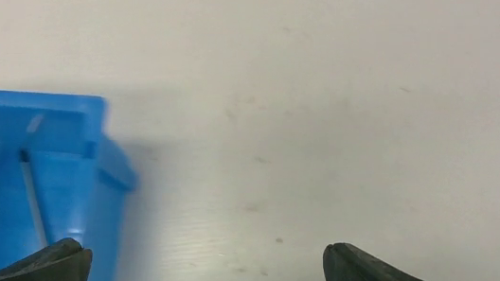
the blue bin seen at <4, 176> distance (gripper tips) (m): 0.299
